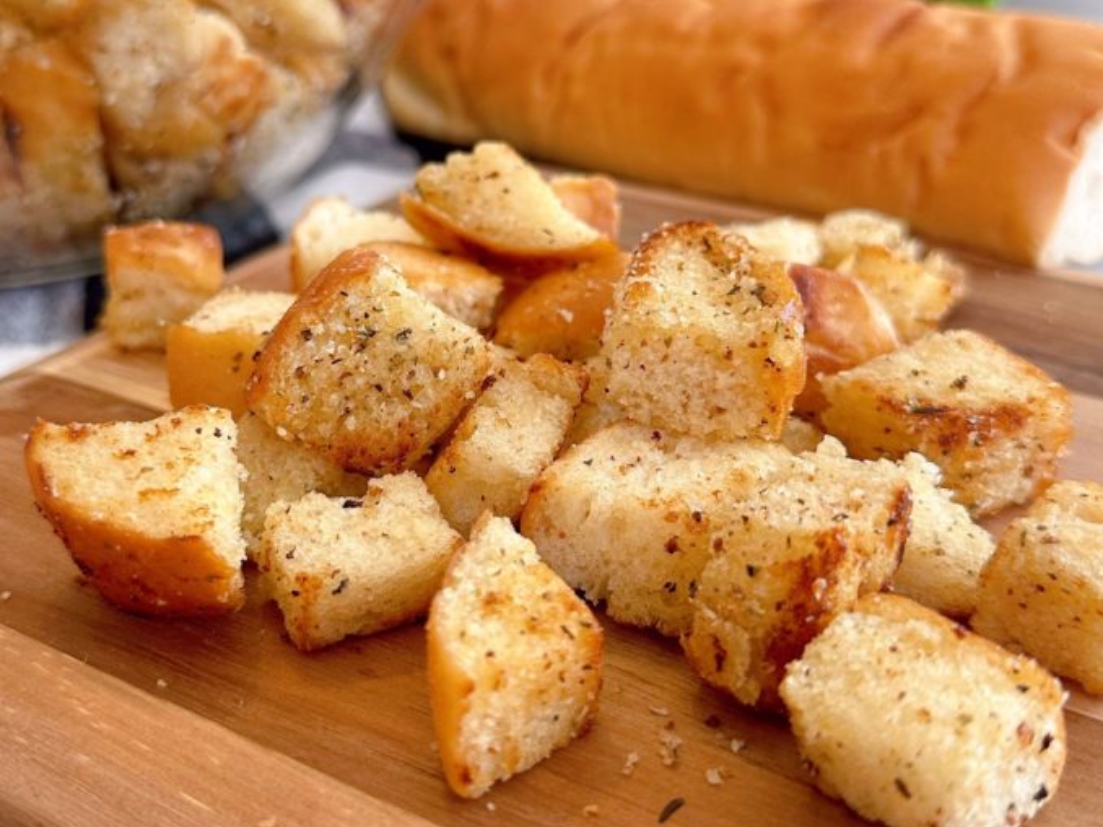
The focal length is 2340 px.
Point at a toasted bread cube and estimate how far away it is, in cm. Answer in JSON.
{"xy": [508, 661], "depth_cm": 37.6}
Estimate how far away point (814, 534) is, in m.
0.38
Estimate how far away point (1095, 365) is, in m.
0.50
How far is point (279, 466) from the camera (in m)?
0.43
